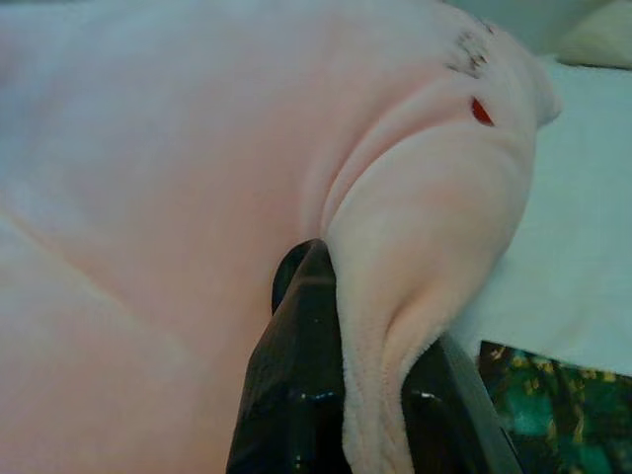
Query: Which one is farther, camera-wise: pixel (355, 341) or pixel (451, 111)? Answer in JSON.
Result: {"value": "pixel (451, 111)"}
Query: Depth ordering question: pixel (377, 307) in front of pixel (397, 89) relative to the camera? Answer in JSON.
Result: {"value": true}
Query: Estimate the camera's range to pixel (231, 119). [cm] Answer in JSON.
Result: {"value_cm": 11.3}
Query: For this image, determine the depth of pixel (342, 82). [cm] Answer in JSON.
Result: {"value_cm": 11.6}
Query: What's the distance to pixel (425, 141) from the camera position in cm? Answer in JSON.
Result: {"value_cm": 9.8}
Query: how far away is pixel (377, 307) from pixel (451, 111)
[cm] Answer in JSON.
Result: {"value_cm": 7.1}
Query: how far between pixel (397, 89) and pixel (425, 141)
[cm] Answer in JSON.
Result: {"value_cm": 2.4}
